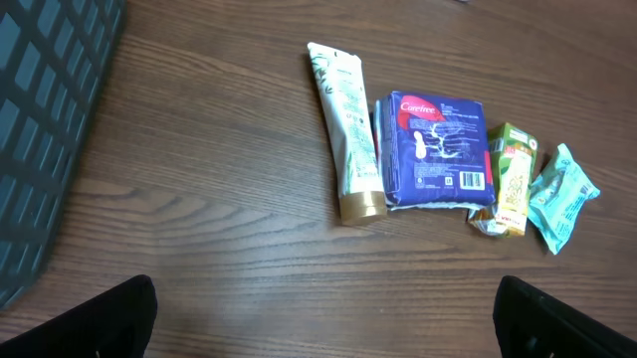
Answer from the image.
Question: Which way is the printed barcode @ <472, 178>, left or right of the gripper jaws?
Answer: right

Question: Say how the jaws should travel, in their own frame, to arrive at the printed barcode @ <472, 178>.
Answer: 16.6 cm to the right / 8.1 cm down / 24.6 cm forward

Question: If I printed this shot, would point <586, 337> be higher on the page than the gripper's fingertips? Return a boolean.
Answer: false

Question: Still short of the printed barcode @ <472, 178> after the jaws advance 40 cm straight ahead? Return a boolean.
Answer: false

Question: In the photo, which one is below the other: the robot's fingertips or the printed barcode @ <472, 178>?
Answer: the robot's fingertips

